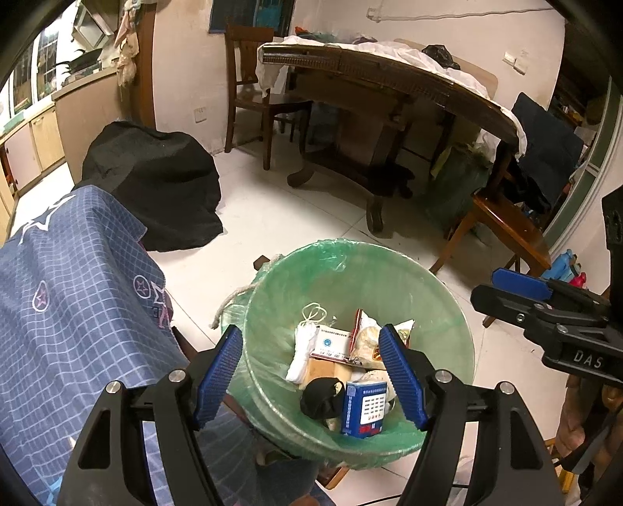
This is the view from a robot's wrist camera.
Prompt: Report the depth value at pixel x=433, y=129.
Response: 1290 mm

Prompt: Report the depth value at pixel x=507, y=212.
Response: 684 mm

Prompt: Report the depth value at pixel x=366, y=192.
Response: 991 mm

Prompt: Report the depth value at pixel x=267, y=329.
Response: 252 mm

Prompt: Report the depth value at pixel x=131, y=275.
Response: 295 mm

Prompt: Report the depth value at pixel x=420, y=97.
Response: 416 mm

